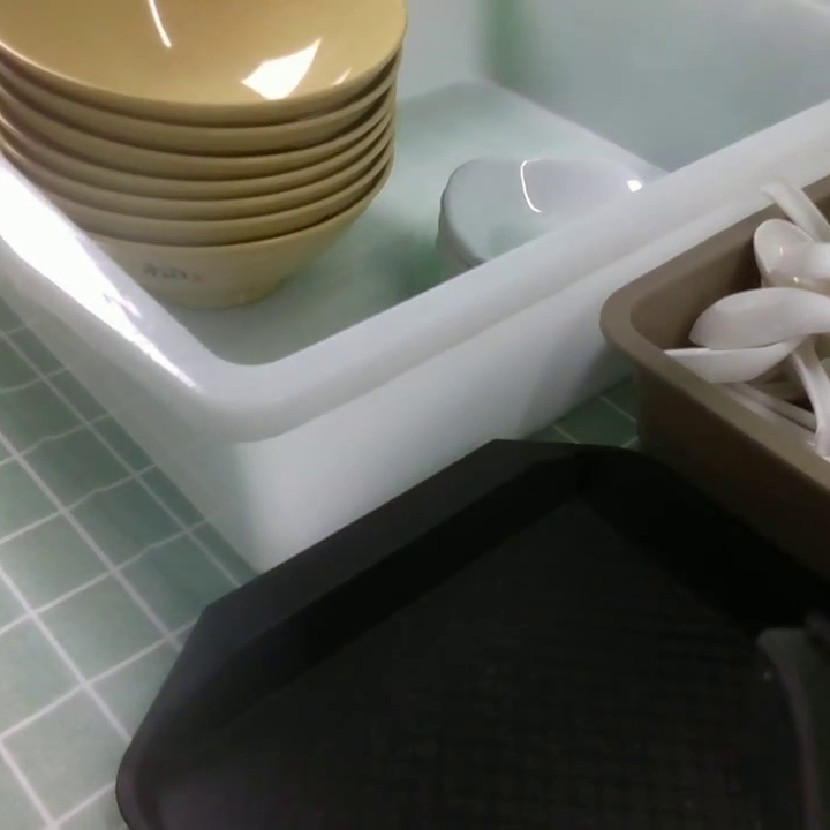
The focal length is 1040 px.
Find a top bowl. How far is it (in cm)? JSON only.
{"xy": [194, 61], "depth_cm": 56.7}
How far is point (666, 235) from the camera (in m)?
0.491
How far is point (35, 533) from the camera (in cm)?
50.1
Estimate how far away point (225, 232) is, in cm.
51.8
